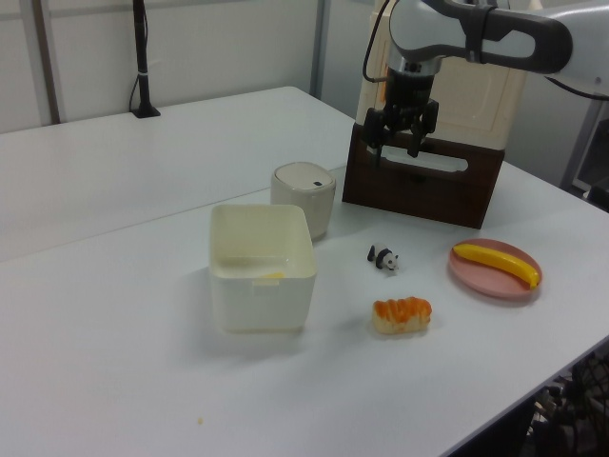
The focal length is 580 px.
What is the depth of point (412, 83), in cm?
92.5
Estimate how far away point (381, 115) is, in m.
0.949
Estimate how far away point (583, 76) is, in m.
0.654
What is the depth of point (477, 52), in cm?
71.0
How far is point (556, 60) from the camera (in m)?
0.650
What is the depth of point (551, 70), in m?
0.663
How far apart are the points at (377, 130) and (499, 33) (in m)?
0.309
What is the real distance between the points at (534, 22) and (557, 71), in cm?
6.2
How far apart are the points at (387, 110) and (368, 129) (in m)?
0.045
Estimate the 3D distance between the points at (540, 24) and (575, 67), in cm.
6.2
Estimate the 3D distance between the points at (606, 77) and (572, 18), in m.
0.075
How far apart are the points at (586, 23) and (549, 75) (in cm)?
6.6
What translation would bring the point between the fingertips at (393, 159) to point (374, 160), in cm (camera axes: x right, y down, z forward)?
-3.9, 0.6, -3.7
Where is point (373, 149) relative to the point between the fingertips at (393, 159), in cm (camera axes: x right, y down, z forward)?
-4.2, -1.2, -4.9
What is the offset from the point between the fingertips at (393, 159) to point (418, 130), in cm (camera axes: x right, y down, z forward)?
3.9, -4.7, -2.6
